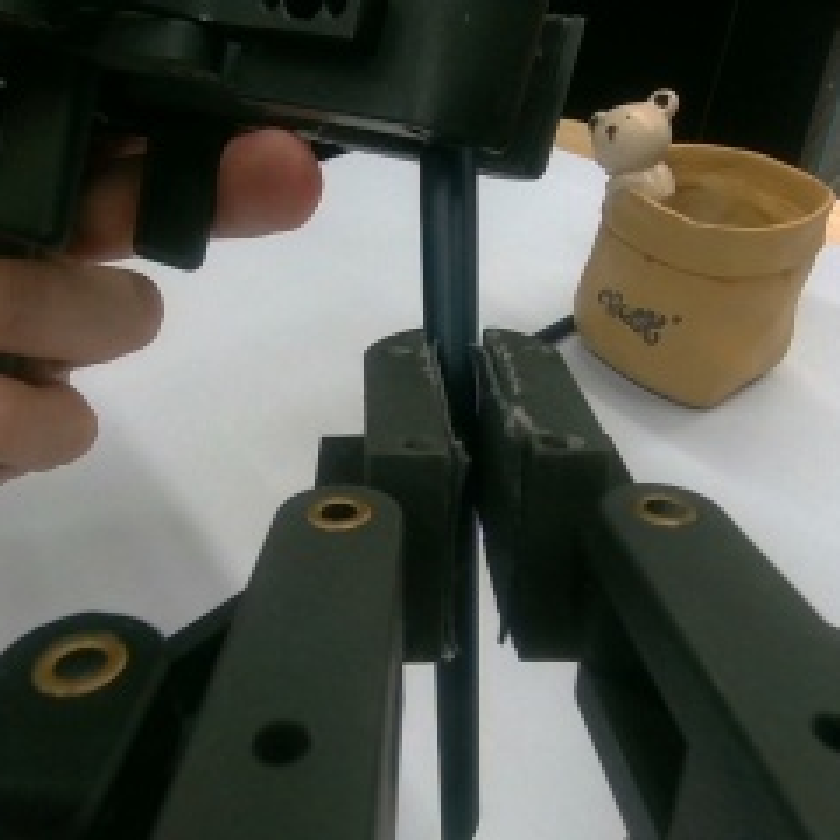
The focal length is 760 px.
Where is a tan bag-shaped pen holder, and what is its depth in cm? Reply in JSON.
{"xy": [705, 253], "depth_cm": 25.5}
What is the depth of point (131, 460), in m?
0.290
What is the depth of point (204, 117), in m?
0.137
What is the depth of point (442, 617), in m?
0.083
